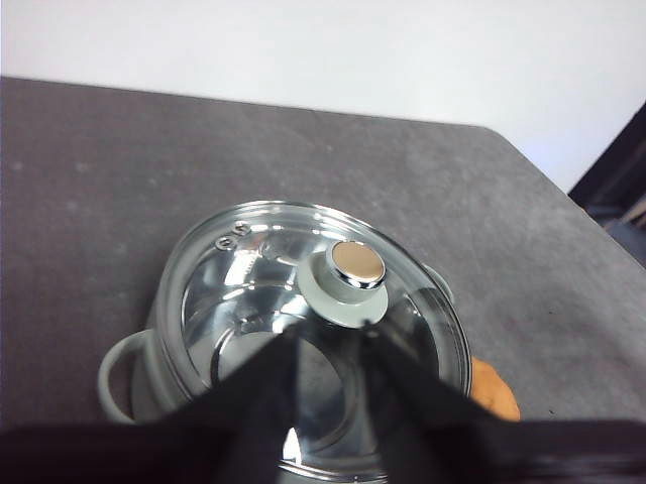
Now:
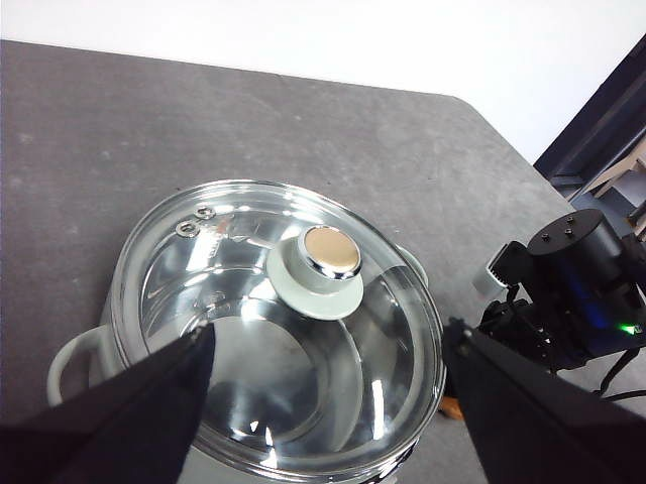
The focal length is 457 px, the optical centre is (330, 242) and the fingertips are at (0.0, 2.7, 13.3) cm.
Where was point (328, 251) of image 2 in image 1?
[354, 263]
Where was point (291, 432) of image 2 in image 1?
[324, 438]
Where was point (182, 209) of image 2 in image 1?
[221, 226]
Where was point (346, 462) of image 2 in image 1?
[371, 464]
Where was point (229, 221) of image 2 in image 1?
[263, 239]
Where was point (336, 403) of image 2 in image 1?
[363, 413]
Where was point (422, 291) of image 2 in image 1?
[447, 306]
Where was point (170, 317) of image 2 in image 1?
[207, 329]
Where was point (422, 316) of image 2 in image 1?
[446, 329]
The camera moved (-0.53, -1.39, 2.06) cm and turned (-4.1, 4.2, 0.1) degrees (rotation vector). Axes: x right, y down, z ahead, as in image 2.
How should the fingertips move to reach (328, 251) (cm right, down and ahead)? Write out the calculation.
In image 1: (354, 263)
Lens distortion: small
Without the rotation = (354, 263) rotated by (4.1, -4.2, -0.1) degrees = (320, 230)
Parallax in y = 230 - 251 = -21 px
Pixels from centre = 230 - 242 = -12 px
Depth = (focal length * move down - pixels from centre * move ahead) / parallax = (457 * (-1.39) - (-12) * 2.06) / (-21) = (-635.23 - (-24.72)) / (-21) = -610.51 / (-21) = 29.1 cm
Right of the camera = (x - centre x) * depth / focal length = (328 - 330) * 29.1 / 457 = -0.1 cm
Down from the camera = (y - centre y) * depth / focal length = (251 - 242) * 29.1 / 457 = 0.6 cm
From the fingertips = (right, down, depth) - fingertips = (-0.1, 0.6, 29.1) - (0.0, 2.7, 13.3) = (-0.1, -2.1, 15.8) cm
Between the fingers? no
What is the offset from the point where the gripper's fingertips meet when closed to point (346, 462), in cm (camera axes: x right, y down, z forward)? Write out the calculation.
In image 1: (371, 464)
Lens distortion: small
Without the rotation = (371, 464) rotated by (4.1, -4.2, -0.1) degrees = (337, 424)
Parallax in y = 424 - 462 = -38 px
Pixels from centre = 424 - 242 = 182 px
Depth = (focal length * move down - pixels from centre * move ahead) / parallax = (457 * (-1.39) - 182 * 2.06) / (-38) = (-635.23 - 374.92) / (-38) = -1010.15 / (-38) = 26.6 cm
Right of the camera = (x - centre x) * depth / focal length = (346 - 330) * 26.6 / 457 = 0.9 cm
Down from the camera = (y - centre y) * depth / focal length = (462 - 242) * 26.6 / 457 = 12.8 cm
From the fingertips = (right, down, depth) - fingertips = (0.9, 12.8, 26.6) - (0.0, 2.7, 13.3) = (0.9, 10.1, 13.3) cm
Between the fingers? no
